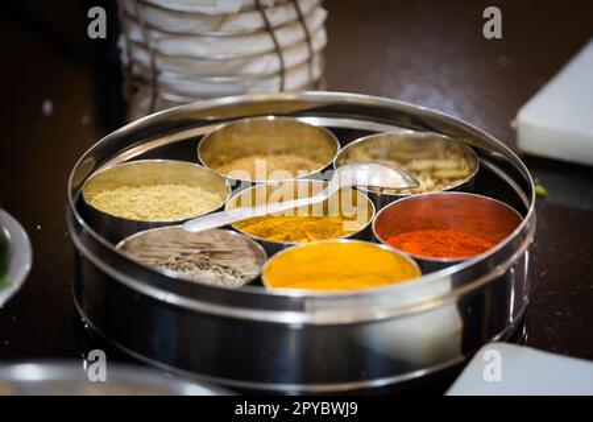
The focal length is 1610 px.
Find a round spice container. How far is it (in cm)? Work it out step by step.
Pixel: (338, 267)
Edge pixels: (262, 271), (417, 265)
Span in the image = √((417 - 262)² + (271 - 265)²) = 155 px
True span ≈ 6.7 cm
Distance = focal length · true span / span in the image = 1610 · 6.7 / 155 = 69.6 cm
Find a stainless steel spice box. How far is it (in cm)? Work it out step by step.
Pixel: (301, 318)
Edge pixels: (75, 263), (526, 274)
Span in the image = √((526 - 75)² + (274 - 263)²) = 451 px
True span ≈ 18.4 cm
Distance = focal length · true span / span in the image = 1610 · 18.4 / 451 = 65.7 cm
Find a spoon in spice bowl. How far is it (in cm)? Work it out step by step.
Pixel: (334, 186)
Edge pixels: (183, 228), (405, 173)
Span in the image = √((405 - 183)² + (228 - 173)²) = 229 px
True span ≈ 10.9 cm
Distance = focal length · true span / span in the image = 1610 · 10.9 / 229 = 76.6 cm
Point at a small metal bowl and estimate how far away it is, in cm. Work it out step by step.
Pixel: (338, 241)
Edge pixels: (264, 267), (413, 260)
Span in the image = √((413 - 264)² + (267 - 260)²) = 149 px
True span ≈ 6.3 cm
Distance = focal length · true span / span in the image = 1610 · 6.3 / 149 = 68.1 cm
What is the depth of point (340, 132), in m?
0.825
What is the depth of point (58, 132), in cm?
91.0
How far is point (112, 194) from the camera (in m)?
0.768
